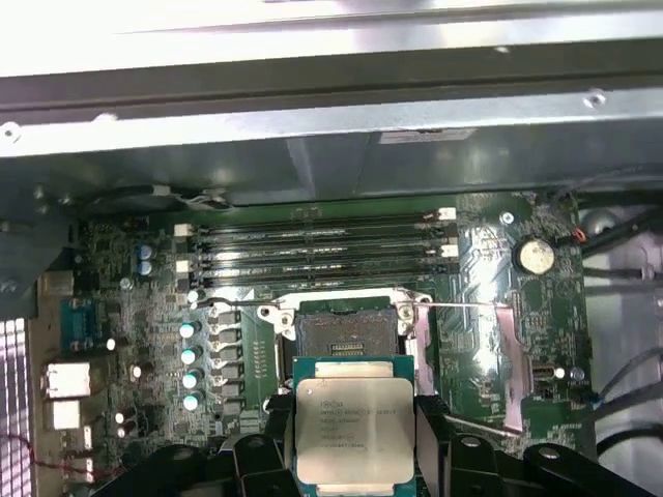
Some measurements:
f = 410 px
Find the depth of the coin cell battery located at (535,254).
[A] 1.99 m
[B] 0.98 m
[C] 0.24 m
[D] 0.48 m
C
Measure how far pixel (537,377) and the coin cell battery located at (535,254) are from each other.
[A] 0.13 m
[B] 0.07 m
B
Can you tell how far pixel (120,89) is from the camera?
[A] 0.19 m
[B] 0.02 m
[C] 0.05 m
[D] 0.09 m
D
Measure the straight-line distance from the cpu located at (354,439) to the socket located at (348,331).
[A] 0.05 m
[B] 0.10 m
B
